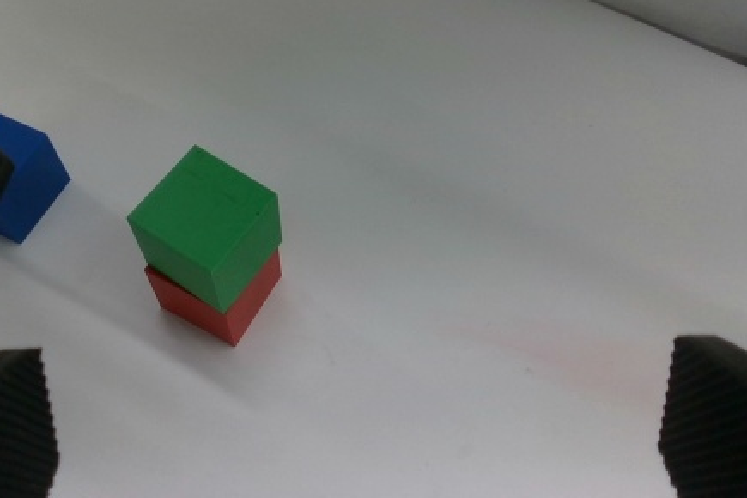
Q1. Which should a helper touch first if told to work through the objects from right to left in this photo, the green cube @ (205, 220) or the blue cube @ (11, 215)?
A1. The green cube.

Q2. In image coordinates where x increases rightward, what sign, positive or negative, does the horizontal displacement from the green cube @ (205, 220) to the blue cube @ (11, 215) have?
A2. Negative.

